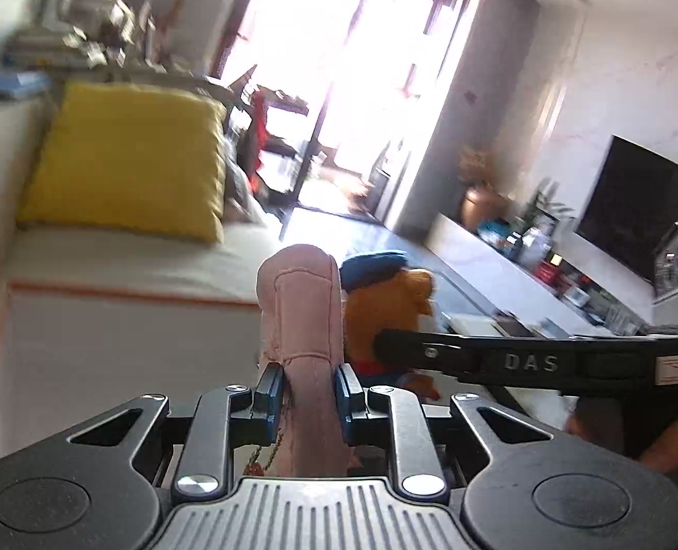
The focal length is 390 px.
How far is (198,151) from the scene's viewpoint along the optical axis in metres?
0.785

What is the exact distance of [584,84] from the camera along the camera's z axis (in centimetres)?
210.1

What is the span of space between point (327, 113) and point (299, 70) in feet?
1.211

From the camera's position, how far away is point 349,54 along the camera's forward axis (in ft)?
7.809

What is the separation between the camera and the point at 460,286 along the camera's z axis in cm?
242.6

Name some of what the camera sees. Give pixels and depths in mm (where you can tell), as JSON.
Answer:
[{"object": "orange-rimmed white cardboard box", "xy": [113, 344], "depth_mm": 322}, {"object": "blue cap", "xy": [372, 266]}, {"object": "yellow cushion", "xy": [129, 157], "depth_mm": 687}, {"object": "soft pink fabric pouch", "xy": [305, 338], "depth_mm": 137}]

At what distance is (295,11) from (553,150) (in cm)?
200.6

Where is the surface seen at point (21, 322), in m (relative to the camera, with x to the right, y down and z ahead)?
(-0.283, 0.041, 0.256)

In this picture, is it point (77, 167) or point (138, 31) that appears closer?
point (77, 167)

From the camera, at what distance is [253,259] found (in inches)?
31.44

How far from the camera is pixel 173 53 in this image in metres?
1.760

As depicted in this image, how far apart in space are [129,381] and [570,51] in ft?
10.830

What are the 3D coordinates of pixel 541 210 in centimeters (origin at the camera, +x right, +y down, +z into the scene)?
(134.0, -43.0, 226.9)

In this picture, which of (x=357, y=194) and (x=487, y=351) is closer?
(x=487, y=351)

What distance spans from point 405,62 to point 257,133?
2097mm

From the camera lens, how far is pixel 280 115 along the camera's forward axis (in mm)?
2188

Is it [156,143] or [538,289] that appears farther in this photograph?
[538,289]

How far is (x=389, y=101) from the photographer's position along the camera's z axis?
10.548 ft
